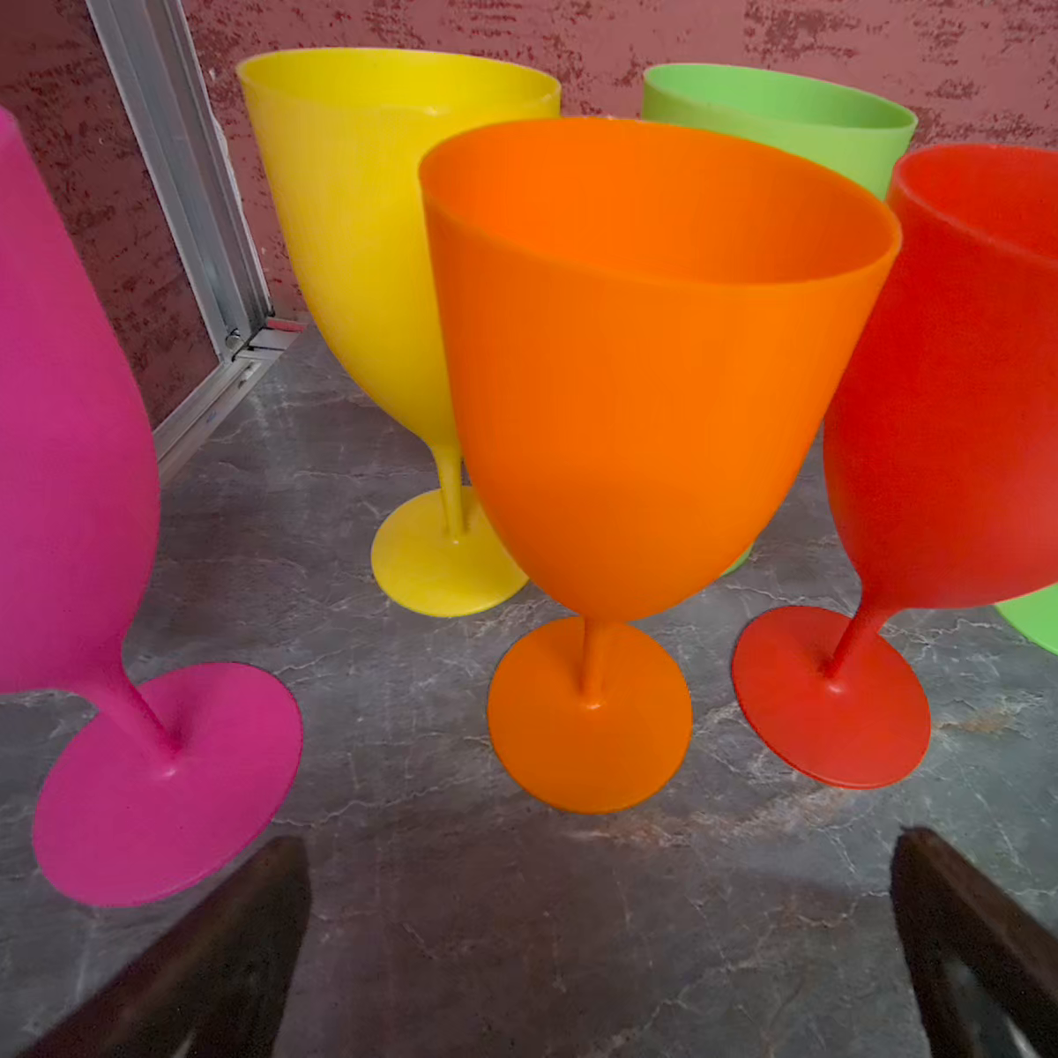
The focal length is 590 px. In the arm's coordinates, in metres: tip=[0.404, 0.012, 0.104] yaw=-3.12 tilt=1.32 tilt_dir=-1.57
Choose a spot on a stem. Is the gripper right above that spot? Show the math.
Stem: pixel (457, 531)
Where the gripper would land: (574, 1010)
Gap right in the image ≈ -0.057 m
Gap up in the image ≈ 0.159 m
Image right, in the arm's axes = (cos(yaw), sin(yaw)) = (cos(-3.12), sin(-3.12)) = (-1.000, -0.022)
Image up, in the arm's axes = (-sin(yaw), cos(yaw)) = (0.022, -1.000)
Move = gap right × image right + gap up × image up = -0.057 × (-1.000, -0.022) + 0.159 × (0.022, -1.000) = (0.060, -0.158) m
Target = tip + move = (0.404, 0.012) + (0.060, -0.158) = (0.464, -0.146) m
Length of the move = √(0.060² + (-0.158)²) = 0.169 m
Lined up (within 0.02 m)? 0.169 ≥ 0.02, so no
